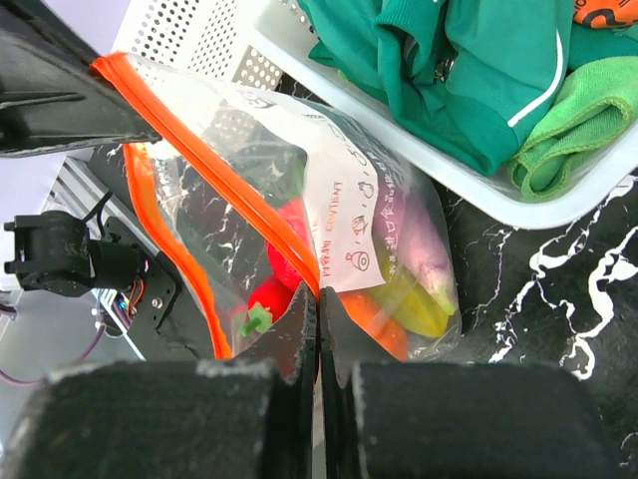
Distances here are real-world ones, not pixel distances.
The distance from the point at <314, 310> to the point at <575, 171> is 21.4 cm.
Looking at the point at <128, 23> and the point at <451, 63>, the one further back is the point at <128, 23>.
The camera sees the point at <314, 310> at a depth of 11.7 cm.
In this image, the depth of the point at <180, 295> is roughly 48.8 cm.
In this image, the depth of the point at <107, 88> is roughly 17.2 cm.
